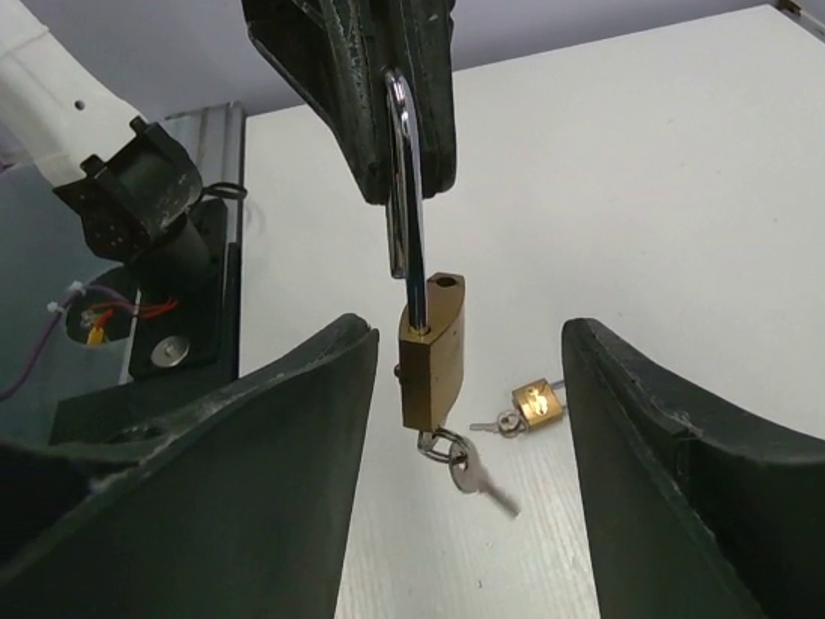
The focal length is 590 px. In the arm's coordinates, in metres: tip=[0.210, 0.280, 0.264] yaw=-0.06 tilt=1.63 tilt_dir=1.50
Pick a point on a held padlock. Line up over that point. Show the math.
Held padlock: at (429, 371)
Spot straight below the gripper: (467, 326)
Offset right in the picture ~ -0.008 m
Offset up in the picture ~ -0.019 m
Picture right, in the arm's axes = (cos(yaw), sin(yaw)) = (cos(-0.06), sin(-0.06)) = (0.998, -0.060)
Picture up, in the arm's axes = (-sin(yaw), cos(yaw)) = (0.060, 0.998)
Move = offset right * picture right + offset up * picture up = -0.008 * (0.998, -0.060) + (-0.019) * (0.060, 0.998) = (-0.009, -0.018) m
New position = tip + move = (0.210, 0.280) + (-0.009, -0.018) = (0.201, 0.262) m
Distance to move = sqrt((-0.009)**2 + (-0.018)**2) = 0.02012 m
Lined up before the move (within 0.02 m)? 0.02012 >= 0.02, so no
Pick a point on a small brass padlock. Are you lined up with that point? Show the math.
Small brass padlock: at (535, 401)
Spot straight below the gripper: (467, 326)
Offset right in the picture ~ 0.020 m
Offset up in the picture ~ 0.118 m, ignoring height (the point only appears below the landing spot because of the viewpoint)
Picture right, in the arm's axes = (cos(yaw), sin(yaw)) = (cos(-0.06), sin(-0.06)) = (0.998, -0.060)
Picture up, in the arm's axes = (-sin(yaw), cos(yaw)) = (0.060, 0.998)
Move = offset right * picture right + offset up * picture up = 0.020 * (0.998, -0.060) + 0.118 * (0.060, 0.998) = (0.027, 0.117) m
New position = tip + move = (0.210, 0.280) + (0.027, 0.117) = (0.237, 0.397) m
Distance to move = sqrt(0.027**2 + 0.117**2) = 0.120 m
Lined up (within 0.02 m)? 0.120 >= 0.02, so no
